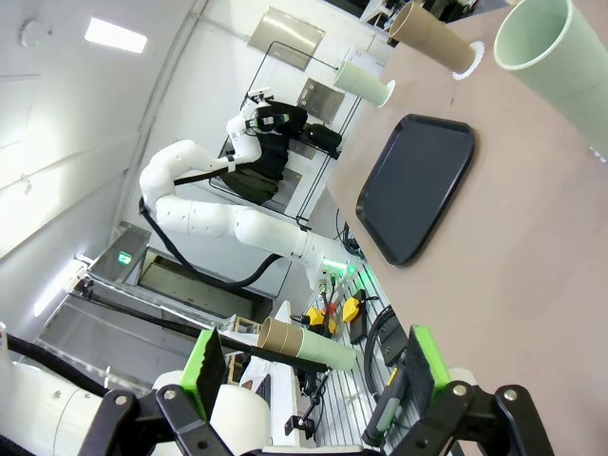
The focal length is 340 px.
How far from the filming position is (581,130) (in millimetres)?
219

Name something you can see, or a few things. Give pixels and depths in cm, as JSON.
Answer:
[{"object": "mint cup", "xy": [556, 52], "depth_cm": 15.7}]

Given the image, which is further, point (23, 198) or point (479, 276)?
point (23, 198)

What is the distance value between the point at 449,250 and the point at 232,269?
14.508ft

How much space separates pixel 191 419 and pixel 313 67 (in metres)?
4.453

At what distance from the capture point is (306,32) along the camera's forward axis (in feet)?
12.373

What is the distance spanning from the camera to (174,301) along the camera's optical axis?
5221mm

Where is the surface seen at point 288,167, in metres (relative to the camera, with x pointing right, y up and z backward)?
(-0.221, 0.938, -4.462)

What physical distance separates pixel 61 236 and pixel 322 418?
3362 mm

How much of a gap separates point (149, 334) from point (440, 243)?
367.6 cm

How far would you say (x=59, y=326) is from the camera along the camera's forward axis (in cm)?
296.1

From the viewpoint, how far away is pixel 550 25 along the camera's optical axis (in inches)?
7.70

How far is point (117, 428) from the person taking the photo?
83 millimetres

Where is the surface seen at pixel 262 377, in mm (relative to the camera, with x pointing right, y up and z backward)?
(-170, -556, -1295)

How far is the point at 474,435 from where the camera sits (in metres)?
0.095

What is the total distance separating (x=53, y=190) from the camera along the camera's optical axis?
7.841 feet

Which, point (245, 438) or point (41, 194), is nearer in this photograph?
point (245, 438)

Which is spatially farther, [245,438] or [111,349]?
[111,349]
